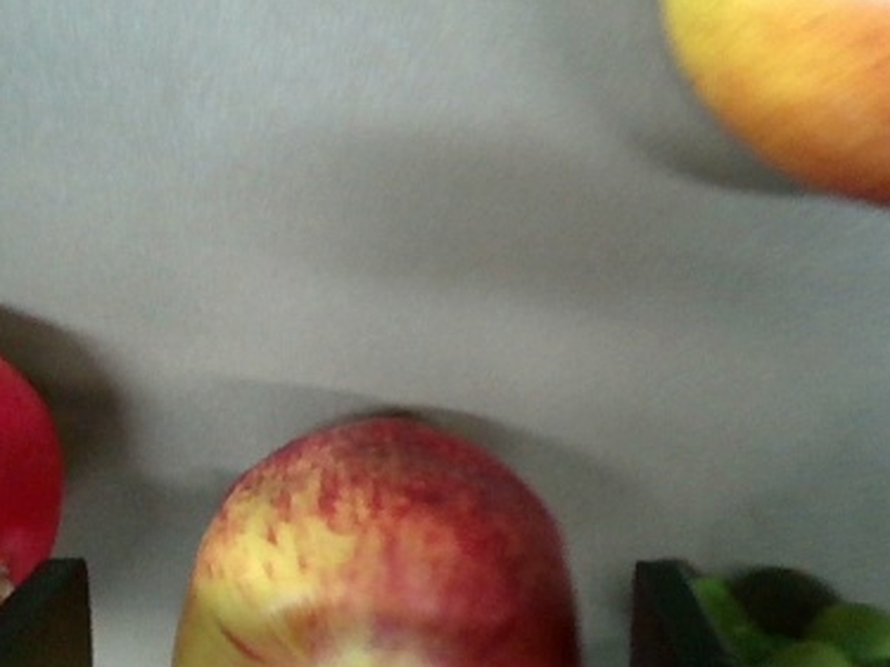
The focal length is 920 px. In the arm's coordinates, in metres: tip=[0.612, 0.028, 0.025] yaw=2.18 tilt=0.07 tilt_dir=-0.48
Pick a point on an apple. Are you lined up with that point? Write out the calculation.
Apple: pixel (376, 625)
Going straight down, the gripper lands at: (360, 614)
Gap right in the image: about 0.008 m
Gap up in the image: about 0.014 m
Image right, in the arm's axes = (cos(yaw), sin(yaw)) = (cos(2.18), sin(2.18)) = (-0.572, 0.820)
Image up, in the arm's axes = (-sin(yaw), cos(yaw)) = (-0.820, -0.572)
Move = gap right * image right + gap up * image up = 0.008 * (-0.572, 0.820) + 0.014 * (-0.820, -0.572) = (-0.016, -0.001) m
Goal = tip + move = (0.612, 0.028) + (-0.016, -0.001) = (0.596, 0.027) m
Length of the move = sqrt((-0.016)^2 + (-0.001)^2) = 0.016 m
Lined up (within 0.02 m)? 0.016 < 0.02, so yes
